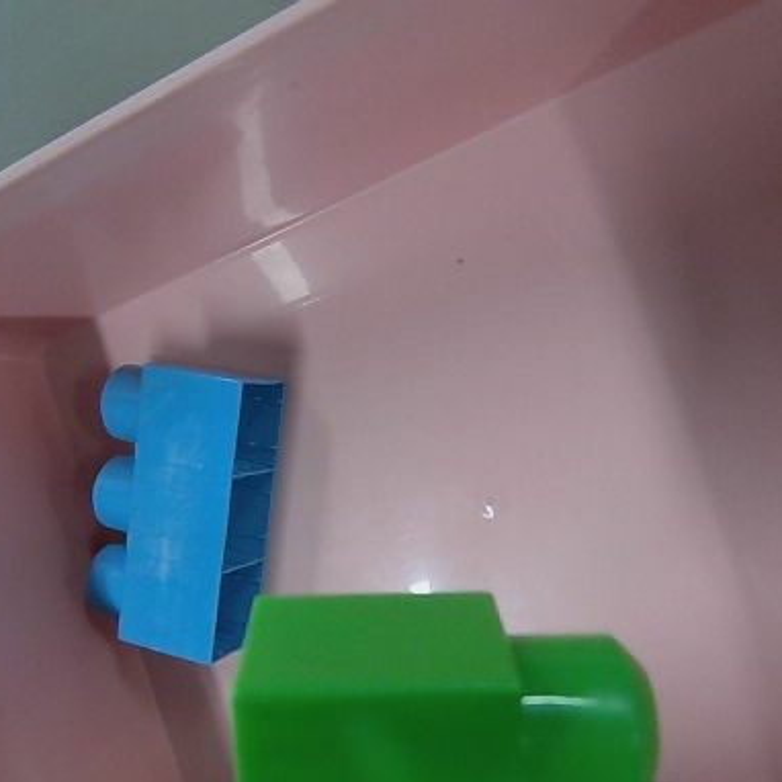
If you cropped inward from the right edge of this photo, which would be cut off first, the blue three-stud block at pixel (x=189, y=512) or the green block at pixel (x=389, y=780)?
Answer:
the green block
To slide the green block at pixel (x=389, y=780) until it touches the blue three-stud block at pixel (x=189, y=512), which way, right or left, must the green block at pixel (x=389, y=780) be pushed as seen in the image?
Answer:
left
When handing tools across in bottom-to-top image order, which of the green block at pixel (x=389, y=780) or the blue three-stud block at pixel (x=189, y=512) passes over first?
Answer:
the green block
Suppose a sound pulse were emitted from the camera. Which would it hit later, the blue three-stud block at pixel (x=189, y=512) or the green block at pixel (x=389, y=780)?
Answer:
the blue three-stud block
